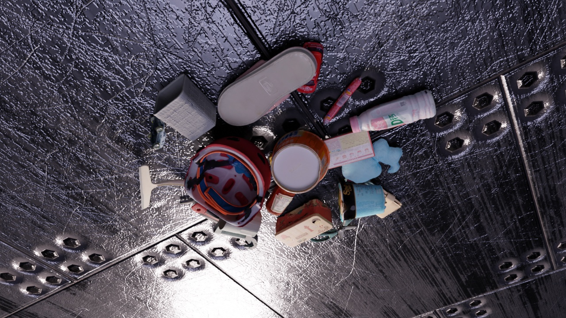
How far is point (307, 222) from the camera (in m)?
1.173
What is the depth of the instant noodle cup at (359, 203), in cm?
113.5
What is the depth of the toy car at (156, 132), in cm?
98.2
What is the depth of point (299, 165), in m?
0.934
